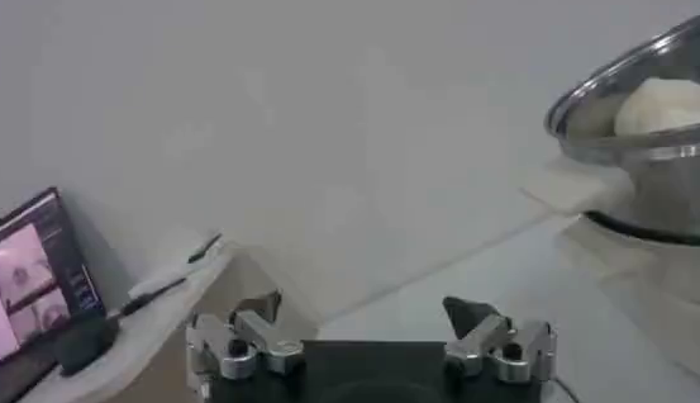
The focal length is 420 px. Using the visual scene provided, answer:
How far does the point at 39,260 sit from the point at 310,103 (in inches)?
23.10

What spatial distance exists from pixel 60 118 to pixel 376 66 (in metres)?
0.563

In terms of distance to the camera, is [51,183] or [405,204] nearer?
[405,204]

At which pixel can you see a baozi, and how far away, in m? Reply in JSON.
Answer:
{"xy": [666, 103], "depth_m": 0.357}

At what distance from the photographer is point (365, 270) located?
73.6cm

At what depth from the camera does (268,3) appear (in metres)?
0.624

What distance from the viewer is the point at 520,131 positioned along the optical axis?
634 millimetres

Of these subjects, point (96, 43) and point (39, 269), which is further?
point (39, 269)

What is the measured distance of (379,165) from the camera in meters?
0.678

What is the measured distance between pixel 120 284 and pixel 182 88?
406mm

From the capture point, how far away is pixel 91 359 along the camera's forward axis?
52.0 centimetres

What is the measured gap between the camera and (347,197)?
0.700m

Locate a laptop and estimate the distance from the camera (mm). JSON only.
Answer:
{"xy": [9, 281], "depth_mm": 781}

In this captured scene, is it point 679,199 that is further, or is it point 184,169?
point 184,169

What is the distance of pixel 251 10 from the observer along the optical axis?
2.069 ft

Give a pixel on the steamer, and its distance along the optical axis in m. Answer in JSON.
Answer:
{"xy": [675, 180], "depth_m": 0.241}

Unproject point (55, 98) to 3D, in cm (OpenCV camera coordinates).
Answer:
(-51.5, -18.0, 71.3)

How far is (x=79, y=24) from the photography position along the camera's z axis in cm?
67.1

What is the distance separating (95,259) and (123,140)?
24.9 cm

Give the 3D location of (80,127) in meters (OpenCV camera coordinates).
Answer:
(-0.476, -0.131, 0.723)
